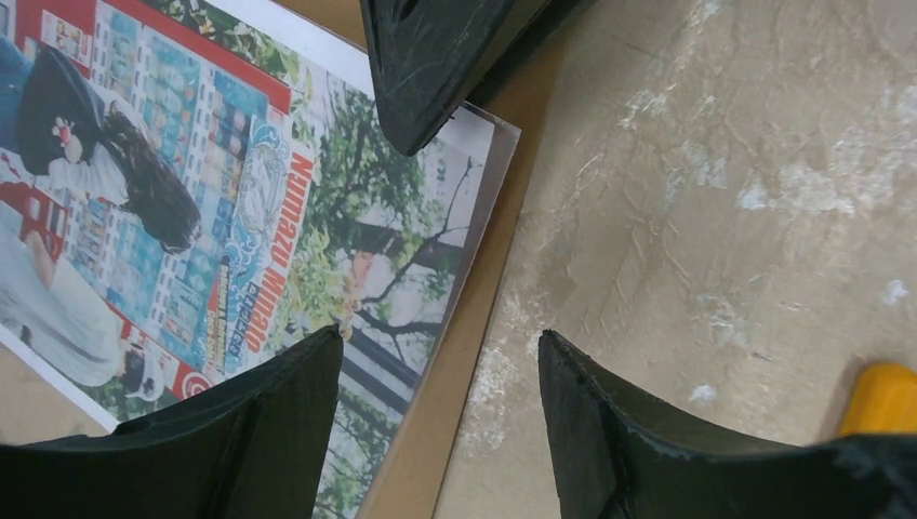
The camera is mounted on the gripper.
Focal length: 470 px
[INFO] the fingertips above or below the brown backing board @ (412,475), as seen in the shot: Above.
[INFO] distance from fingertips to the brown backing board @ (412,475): 12.1 cm.
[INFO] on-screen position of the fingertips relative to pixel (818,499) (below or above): Above.
